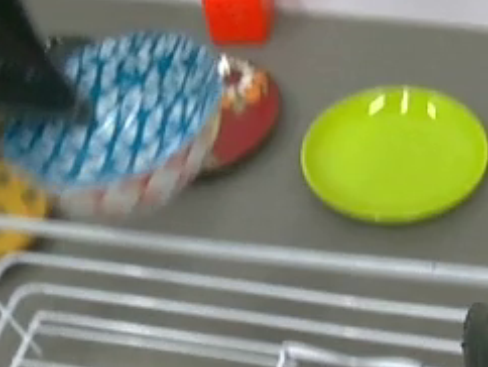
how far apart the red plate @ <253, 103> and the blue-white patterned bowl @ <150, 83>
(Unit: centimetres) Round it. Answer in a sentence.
I get 30 cm.

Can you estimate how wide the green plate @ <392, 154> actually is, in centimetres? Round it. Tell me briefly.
Something like 15 cm.

